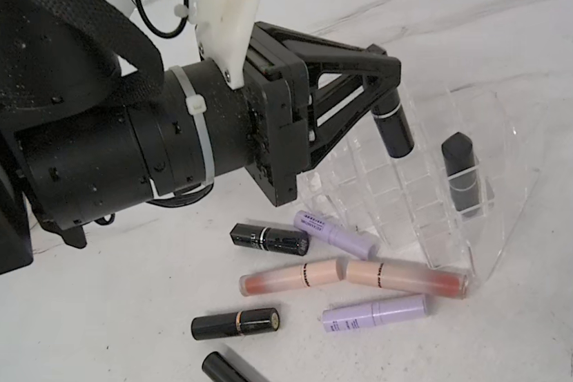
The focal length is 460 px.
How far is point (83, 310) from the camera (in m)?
0.500
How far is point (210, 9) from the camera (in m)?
0.202
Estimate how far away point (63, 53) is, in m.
0.168
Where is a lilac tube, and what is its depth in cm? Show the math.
Location: (371, 314)
Edges: (323, 322), (427, 305)
Size in pixels = sqrt((427 - 323)^2 + (322 - 305)^2) = 105 px
True size: about 8.2 cm
Depth = focal length * true size / size in pixels = 460 * 8.2 / 105 = 35.9 cm
